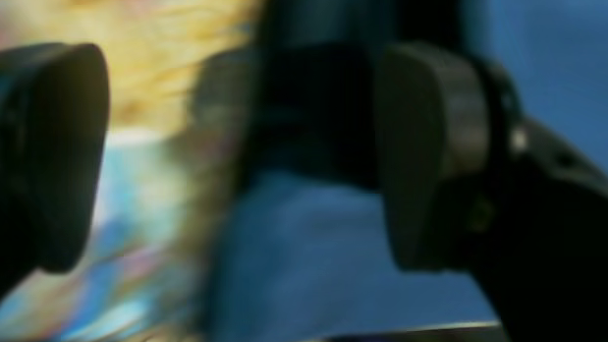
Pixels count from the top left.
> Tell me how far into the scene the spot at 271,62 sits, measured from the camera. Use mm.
147
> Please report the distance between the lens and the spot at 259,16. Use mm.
141
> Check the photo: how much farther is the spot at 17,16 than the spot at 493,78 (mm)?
30
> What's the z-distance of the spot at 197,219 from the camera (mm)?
154
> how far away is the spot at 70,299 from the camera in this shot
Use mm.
145
